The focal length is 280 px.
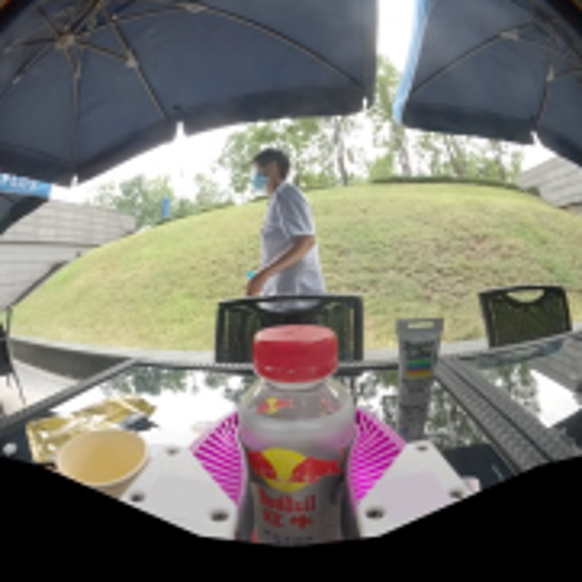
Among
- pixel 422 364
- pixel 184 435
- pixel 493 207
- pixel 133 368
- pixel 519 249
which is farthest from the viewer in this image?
pixel 493 207

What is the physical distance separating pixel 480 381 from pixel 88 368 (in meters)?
2.981

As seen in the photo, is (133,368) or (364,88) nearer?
(133,368)

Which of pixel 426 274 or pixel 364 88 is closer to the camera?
pixel 364 88

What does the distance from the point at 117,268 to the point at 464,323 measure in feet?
15.949

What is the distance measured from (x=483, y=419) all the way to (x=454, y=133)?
1.795m

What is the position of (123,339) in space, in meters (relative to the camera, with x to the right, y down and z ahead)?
(-1.994, 0.574, 2.898)

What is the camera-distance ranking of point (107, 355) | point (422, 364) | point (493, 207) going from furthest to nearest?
point (493, 207), point (107, 355), point (422, 364)

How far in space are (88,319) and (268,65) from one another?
12.416 ft

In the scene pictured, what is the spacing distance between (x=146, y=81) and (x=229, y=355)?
1656 millimetres

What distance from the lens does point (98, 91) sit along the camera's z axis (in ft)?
3.565

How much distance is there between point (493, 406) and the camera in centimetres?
30.3

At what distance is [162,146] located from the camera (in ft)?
5.260

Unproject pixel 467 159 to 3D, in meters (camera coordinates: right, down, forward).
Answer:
(3.060, -2.282, 3.736)

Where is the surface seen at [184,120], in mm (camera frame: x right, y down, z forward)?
(-705, -1136, 1523)

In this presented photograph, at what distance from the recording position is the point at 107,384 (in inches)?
19.30

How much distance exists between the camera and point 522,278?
8.956 feet

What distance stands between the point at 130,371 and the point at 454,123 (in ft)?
6.838

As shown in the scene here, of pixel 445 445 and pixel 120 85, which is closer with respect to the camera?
pixel 445 445

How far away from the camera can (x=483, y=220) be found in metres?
3.467

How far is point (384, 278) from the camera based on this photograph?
10.144 ft

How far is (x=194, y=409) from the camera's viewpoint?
407mm

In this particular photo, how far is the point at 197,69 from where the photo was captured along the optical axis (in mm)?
1158
